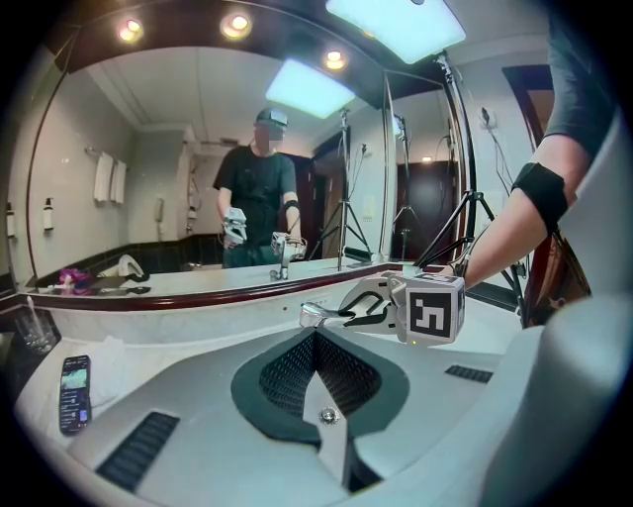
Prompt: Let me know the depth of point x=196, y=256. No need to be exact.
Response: 184 centimeters.

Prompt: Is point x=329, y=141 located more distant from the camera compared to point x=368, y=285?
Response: Yes.

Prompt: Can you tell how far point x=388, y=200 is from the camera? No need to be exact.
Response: 88 centimeters.

